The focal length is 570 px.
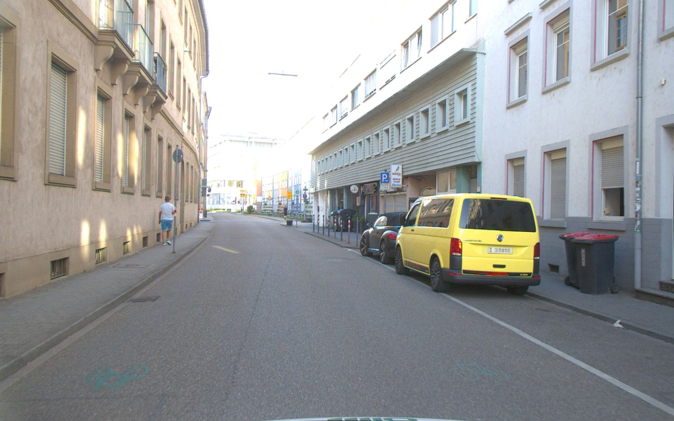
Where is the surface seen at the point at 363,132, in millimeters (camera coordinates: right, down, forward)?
(1236, -4222, 33664)

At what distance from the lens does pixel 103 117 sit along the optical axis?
14.0 metres

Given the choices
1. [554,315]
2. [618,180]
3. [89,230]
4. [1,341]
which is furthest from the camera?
[89,230]

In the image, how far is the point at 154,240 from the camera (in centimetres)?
2050

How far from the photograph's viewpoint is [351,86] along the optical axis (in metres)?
38.2

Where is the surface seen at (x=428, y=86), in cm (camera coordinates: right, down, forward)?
(346, -463, 2287)

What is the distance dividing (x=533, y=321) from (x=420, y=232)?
4.45 metres

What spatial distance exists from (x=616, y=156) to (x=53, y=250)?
1111 cm

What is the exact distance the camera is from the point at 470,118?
61.0 feet

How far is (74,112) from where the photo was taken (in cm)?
1137

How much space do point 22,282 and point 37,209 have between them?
126 centimetres

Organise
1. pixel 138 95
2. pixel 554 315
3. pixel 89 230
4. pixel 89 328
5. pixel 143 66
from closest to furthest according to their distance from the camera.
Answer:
pixel 89 328, pixel 554 315, pixel 89 230, pixel 143 66, pixel 138 95

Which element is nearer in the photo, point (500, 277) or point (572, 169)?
point (500, 277)

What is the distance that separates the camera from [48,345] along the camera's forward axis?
6200 millimetres

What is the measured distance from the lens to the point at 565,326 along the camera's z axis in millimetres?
8080

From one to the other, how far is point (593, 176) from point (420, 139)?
12.0 m

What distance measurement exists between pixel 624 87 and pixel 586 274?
3550mm

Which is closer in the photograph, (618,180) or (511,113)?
(618,180)

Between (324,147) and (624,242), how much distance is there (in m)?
36.8

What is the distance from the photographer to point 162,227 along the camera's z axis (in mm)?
20687

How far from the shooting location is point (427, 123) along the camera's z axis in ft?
76.5

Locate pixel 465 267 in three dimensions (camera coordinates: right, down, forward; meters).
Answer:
(2.27, 1.06, 10.45)

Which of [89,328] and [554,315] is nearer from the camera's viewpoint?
[89,328]
